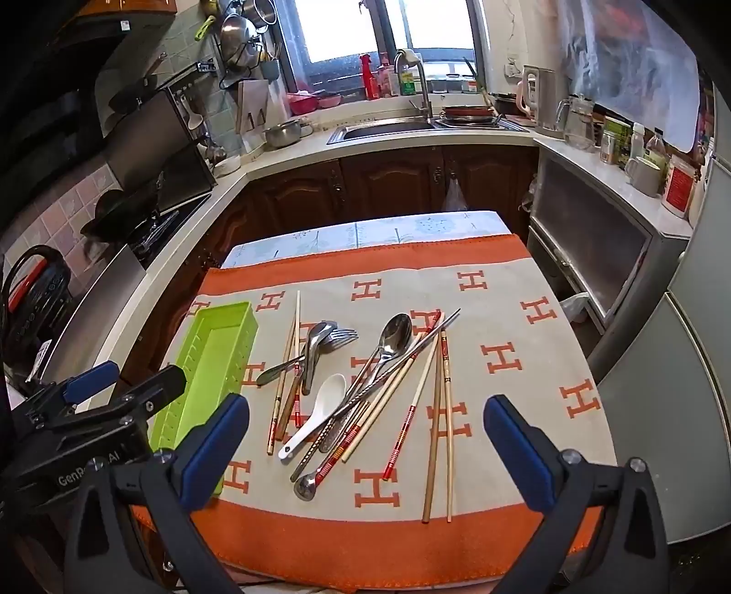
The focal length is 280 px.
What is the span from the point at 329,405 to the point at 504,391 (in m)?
0.212

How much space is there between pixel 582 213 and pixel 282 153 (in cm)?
109.6

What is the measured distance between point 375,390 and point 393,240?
33.0cm

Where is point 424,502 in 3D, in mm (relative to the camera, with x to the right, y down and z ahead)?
(58, 189, 232)

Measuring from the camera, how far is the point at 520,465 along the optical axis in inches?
2.97

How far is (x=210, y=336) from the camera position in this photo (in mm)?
441

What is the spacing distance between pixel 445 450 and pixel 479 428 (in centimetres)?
4.6

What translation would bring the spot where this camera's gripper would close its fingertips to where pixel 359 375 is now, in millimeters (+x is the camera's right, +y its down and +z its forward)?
(-10, 40, 217)

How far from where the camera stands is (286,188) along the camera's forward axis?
0.926 m

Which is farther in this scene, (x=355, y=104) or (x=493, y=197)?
(x=355, y=104)

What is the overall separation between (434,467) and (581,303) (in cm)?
71.7

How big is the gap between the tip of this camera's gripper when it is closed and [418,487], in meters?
0.190

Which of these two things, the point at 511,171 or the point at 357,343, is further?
the point at 511,171

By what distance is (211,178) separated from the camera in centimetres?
79.3

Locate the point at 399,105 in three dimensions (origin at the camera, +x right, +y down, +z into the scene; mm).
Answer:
(167, -1050, 1108)

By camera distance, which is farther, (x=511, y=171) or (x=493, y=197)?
(x=493, y=197)

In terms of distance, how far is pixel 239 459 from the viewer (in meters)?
0.290

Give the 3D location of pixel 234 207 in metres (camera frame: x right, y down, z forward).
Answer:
(-0.445, -0.360, 0.818)

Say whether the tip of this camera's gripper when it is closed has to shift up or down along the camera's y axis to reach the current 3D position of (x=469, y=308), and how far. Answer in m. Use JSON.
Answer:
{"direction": "up", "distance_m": 0.045}

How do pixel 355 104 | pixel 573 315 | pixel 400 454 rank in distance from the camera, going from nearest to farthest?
1. pixel 400 454
2. pixel 573 315
3. pixel 355 104

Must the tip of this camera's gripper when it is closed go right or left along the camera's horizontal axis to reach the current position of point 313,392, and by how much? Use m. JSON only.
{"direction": "left", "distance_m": 0.069}

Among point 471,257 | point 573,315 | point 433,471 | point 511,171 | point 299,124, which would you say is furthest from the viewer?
point 299,124

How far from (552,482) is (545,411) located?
0.270m

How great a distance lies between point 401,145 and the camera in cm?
81.3

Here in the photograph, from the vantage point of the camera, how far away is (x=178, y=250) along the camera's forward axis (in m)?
0.535

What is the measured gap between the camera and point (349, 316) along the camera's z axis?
0.423m

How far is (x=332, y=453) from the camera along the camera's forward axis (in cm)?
28.3
